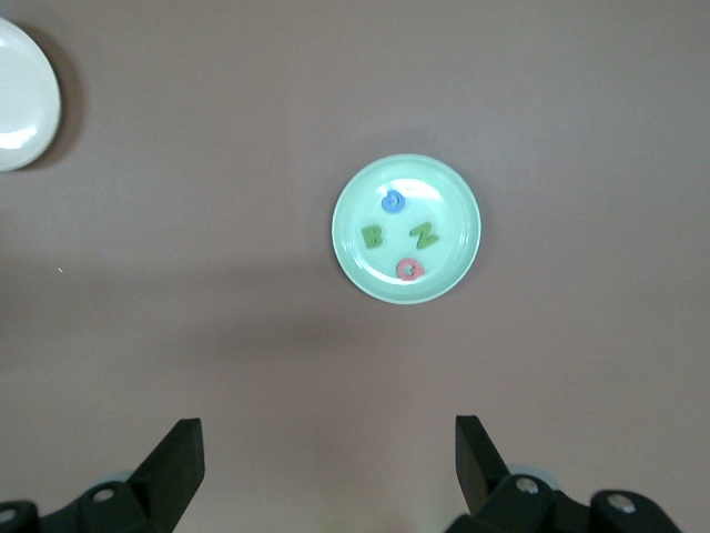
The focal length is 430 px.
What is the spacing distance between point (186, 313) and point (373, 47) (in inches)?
17.97

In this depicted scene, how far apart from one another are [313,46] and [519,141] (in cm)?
30.2

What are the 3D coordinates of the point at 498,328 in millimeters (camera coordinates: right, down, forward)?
(200, 85, 609)

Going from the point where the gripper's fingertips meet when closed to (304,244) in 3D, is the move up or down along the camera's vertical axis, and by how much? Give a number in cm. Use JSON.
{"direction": "up", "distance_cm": 9.3}

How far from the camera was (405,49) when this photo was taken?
0.561 meters

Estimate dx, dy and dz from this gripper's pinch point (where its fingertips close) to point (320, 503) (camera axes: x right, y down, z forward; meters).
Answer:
(-0.048, 0.309, 0.505)

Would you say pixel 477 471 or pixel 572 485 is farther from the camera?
pixel 572 485

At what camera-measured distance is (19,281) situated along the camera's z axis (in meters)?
0.642

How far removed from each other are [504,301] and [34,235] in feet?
2.267

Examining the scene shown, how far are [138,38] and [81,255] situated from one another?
0.318m

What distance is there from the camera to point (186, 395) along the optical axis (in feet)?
2.151

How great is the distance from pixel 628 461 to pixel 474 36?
640 millimetres

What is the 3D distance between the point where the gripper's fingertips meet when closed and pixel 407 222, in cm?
45.2

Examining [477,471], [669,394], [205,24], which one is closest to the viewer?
[477,471]

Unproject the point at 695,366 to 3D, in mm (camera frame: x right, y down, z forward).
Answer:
(477, 139, 601)

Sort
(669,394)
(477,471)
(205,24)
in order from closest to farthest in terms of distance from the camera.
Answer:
1. (477,471)
2. (205,24)
3. (669,394)

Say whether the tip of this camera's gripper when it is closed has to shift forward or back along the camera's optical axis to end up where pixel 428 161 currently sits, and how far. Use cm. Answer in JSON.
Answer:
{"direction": "forward", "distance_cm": 39.9}

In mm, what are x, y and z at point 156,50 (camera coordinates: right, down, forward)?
(-273, -296, 579)

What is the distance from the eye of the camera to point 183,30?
57.3 centimetres

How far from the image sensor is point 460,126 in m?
0.572

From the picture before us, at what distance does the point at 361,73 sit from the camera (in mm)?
569

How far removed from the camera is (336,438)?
651 millimetres

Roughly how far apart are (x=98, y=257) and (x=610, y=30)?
767 millimetres

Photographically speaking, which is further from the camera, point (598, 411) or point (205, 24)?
point (598, 411)

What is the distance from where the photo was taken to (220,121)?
58.9 centimetres

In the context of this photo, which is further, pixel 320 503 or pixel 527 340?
pixel 320 503

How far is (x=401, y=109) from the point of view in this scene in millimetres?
573
